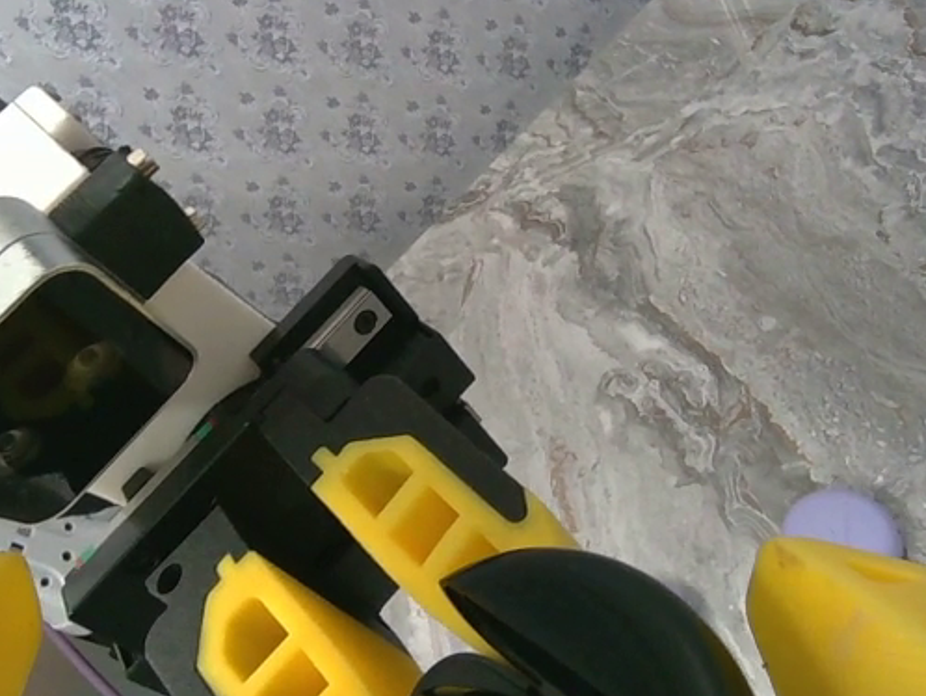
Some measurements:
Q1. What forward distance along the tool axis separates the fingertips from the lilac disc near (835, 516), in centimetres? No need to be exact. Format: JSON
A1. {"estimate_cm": 20}

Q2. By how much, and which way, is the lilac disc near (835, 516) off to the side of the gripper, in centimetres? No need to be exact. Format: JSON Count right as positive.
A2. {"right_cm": 21}

